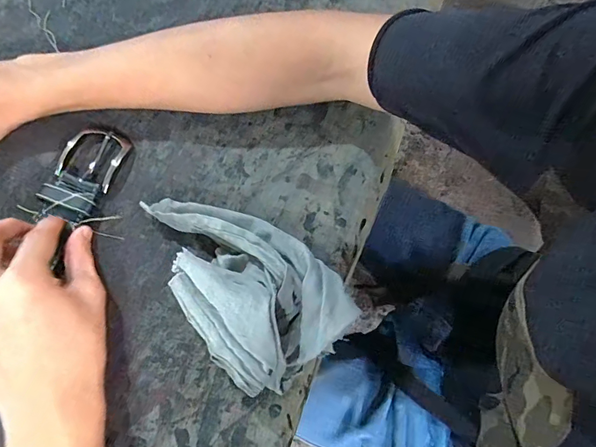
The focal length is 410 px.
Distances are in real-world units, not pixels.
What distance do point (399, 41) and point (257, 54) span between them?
0.315 feet

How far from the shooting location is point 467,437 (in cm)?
43.8

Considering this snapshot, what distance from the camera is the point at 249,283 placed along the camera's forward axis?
260mm

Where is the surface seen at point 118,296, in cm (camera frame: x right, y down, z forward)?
(-13.0, 5.3, 29.8)

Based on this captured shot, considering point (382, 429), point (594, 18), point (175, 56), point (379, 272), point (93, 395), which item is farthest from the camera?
point (379, 272)

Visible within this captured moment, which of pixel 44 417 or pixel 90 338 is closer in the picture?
pixel 44 417

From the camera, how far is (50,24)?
1.199 ft

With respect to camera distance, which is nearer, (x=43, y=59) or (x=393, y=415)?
(x=43, y=59)

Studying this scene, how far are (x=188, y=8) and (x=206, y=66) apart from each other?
125 millimetres

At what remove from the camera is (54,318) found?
24.1 cm

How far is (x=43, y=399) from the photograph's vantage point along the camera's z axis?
229mm

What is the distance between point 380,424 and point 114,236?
1.194 ft

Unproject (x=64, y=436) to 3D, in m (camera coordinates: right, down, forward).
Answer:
(-0.128, 0.117, 0.225)

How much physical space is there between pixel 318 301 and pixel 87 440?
0.153 meters

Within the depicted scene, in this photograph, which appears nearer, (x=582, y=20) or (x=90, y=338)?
(x=582, y=20)

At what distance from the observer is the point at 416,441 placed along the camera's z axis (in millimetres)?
475

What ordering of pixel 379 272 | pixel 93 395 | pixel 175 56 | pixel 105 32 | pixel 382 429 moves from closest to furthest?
pixel 93 395
pixel 175 56
pixel 105 32
pixel 382 429
pixel 379 272

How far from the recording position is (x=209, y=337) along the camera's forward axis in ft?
0.806

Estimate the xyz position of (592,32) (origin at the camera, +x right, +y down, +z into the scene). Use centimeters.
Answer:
(15.4, -10.0, 21.4)

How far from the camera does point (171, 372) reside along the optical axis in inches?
11.14

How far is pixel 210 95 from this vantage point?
1.009 ft

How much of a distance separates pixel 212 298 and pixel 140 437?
0.367 ft

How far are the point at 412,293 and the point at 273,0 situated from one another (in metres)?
0.432
